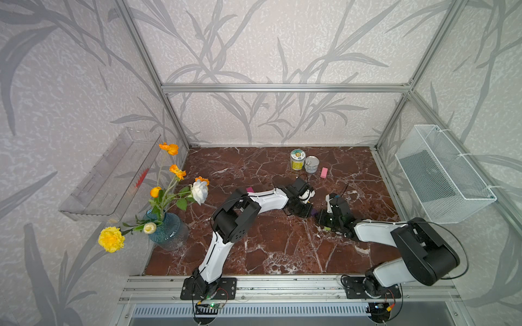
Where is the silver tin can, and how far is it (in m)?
(311, 162), 1.079 m
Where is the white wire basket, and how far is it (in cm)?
(423, 157), 93.4 cm
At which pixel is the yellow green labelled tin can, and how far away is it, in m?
(297, 156), 1.069 m
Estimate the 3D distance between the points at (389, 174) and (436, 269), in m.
0.811
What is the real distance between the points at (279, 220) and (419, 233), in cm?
55.2
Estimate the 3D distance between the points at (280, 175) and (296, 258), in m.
0.428
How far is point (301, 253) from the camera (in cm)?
83.6
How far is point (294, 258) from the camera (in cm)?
82.5
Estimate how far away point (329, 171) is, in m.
1.109
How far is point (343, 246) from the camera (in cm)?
85.6
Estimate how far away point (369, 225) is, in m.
0.611
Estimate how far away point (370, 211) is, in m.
0.960
